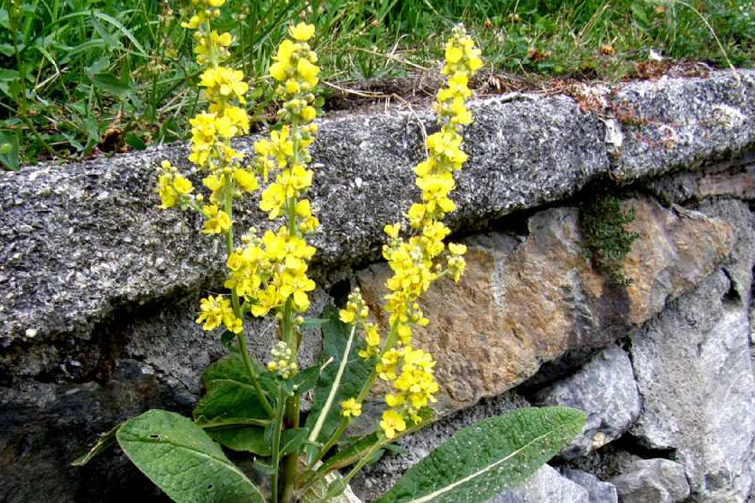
Tell me the distance between the camera and the green basal leaf near x=482, y=462. (in cm) Use a full sentence.
The camera is separated from the green basal leaf near x=482, y=462 by 76.5 centimetres.
Tell me the distance between the camera and the flower bud cluster near x=421, y=251. (in cm) Use a full sentence.
The camera is separated from the flower bud cluster near x=421, y=251 by 67.4 centimetres.
Tell me the distance between the camera and the spot at pixel x=60, y=131. (in cm) Use a full sentence.
The camera is separated from the spot at pixel x=60, y=131 by 79.1 centimetres.
Tell me the distance between the camera and the spot at pixel x=60, y=359. (in cm) Use a full sentence.
The camera is separated from the spot at pixel x=60, y=359 by 70.2 centimetres.
